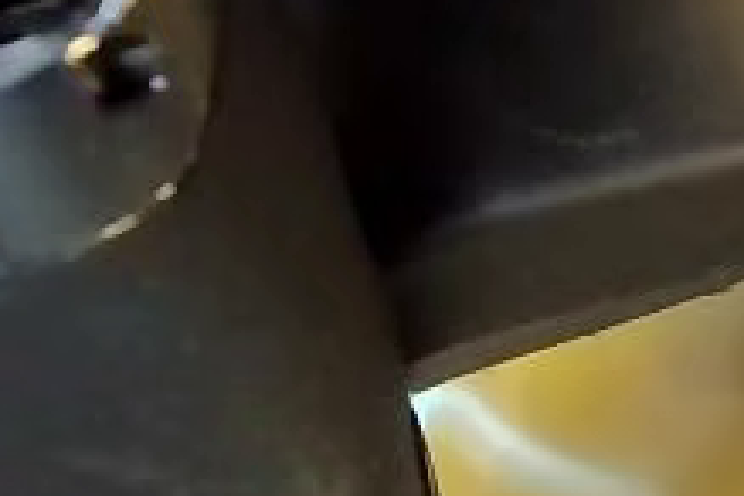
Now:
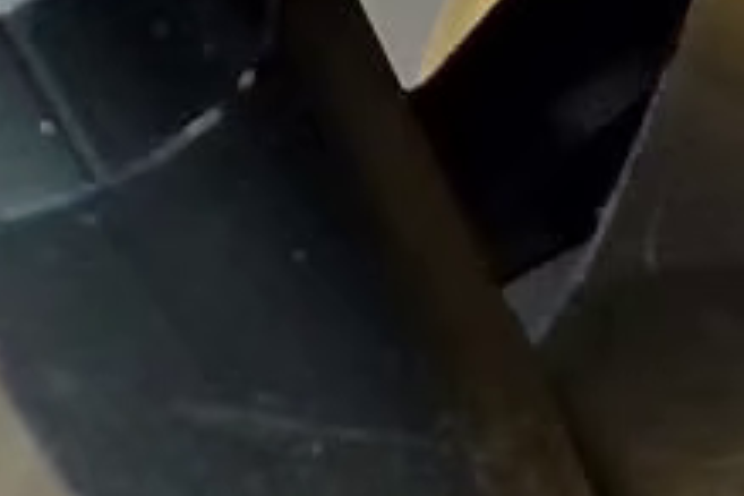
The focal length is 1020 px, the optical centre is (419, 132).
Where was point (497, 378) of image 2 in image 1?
on the gripper
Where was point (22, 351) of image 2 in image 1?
on the gripper
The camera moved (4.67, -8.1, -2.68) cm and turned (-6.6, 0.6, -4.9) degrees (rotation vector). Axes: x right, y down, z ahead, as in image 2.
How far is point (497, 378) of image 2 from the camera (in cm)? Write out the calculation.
Same point in image 1: it moves with the camera, so can't triangulate
Estimated depth ≈ 7.0 cm
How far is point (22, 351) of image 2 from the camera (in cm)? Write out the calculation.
Same point in image 1: it moves with the camera, so can't triangulate
Estimated depth ≈ 6.0 cm
